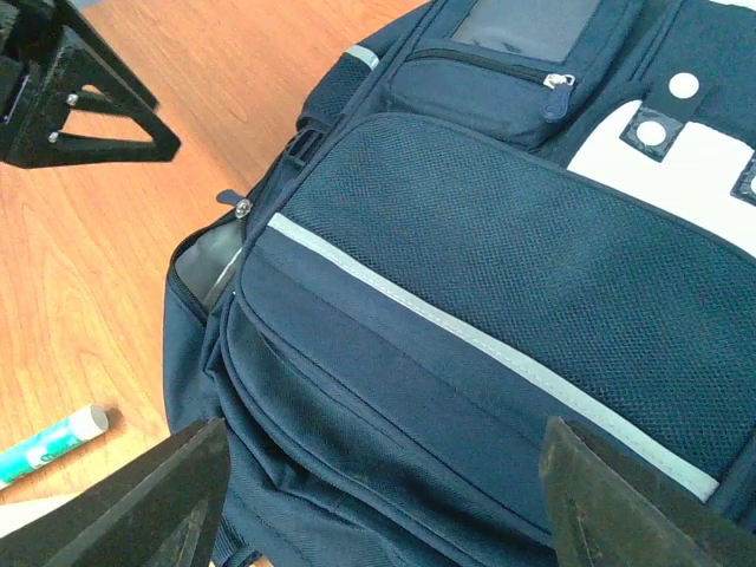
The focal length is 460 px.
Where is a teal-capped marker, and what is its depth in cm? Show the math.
Pixel: (83, 425)
Edges: (42, 431), (56, 457)
Size in pixels = sqrt((56 - 42)^2 + (457 - 431)^2) = 30 px
True size: about 1.8 cm
Depth = focal length * true size / size in pixels = 460 * 1.8 / 30 = 27.6 cm
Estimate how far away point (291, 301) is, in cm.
22.5
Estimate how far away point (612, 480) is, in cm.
6.7
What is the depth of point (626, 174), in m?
0.23
